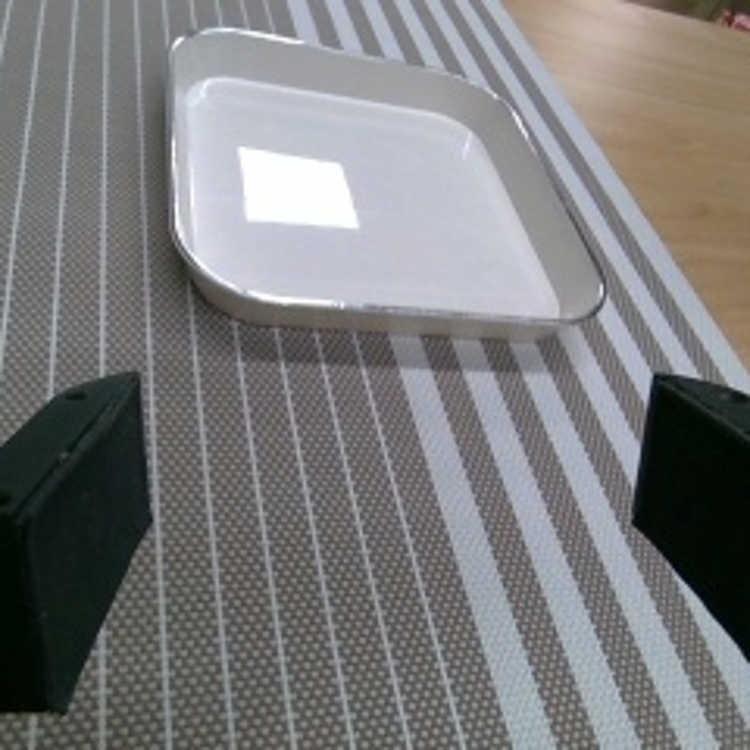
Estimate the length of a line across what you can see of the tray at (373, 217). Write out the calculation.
Actual size ≈ 14.9 cm
Opposite edges: (174, 171), (558, 198)
Apparent size = √((558 − 174)² + (198 − 171)²) = 385 px
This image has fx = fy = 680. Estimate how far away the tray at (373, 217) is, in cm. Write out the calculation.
Distance = focal length × actual size ÷ apparent size = 680 × 14.9 ÷ 385 = 26.3 cm
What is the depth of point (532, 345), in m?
0.237
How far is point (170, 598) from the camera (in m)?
0.152
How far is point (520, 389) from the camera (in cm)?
22.2
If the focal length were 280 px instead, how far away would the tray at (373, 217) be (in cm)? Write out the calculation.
Distance = focal length × actual size ÷ apparent size = 280 × 14.9 ÷ 385 = 10.8 cm
